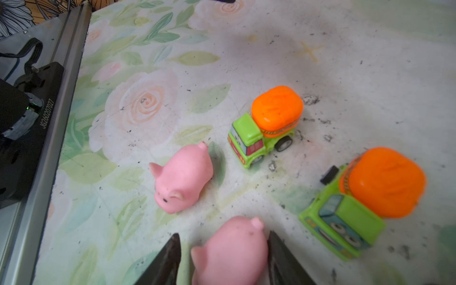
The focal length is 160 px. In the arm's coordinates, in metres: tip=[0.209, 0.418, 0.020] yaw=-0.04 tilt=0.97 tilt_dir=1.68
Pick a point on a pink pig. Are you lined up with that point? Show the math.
Pink pig: at (182, 177)
Spot straight below the gripper: (222, 242)
Gap right in the picture: about -0.022 m
Gap up in the picture: about 0.034 m
Picture right, in the arm's axes = (cos(yaw), sin(yaw)) = (cos(-0.04), sin(-0.04)) = (0.999, -0.040)
Picture up, in the arm's axes = (-sin(yaw), cos(yaw)) = (0.040, 0.999)
Move = gap right * picture right + gap up * picture up = -0.022 * (0.999, -0.040) + 0.034 * (0.040, 0.999) = (-0.021, 0.035) m
New position = tip + move = (0.209, 0.418) + (-0.021, 0.035) = (0.188, 0.453) m
Distance to move = sqrt((-0.021)^2 + 0.035^2) = 0.041 m
Lined up (within 0.02 m)? 0.041 >= 0.02, so no
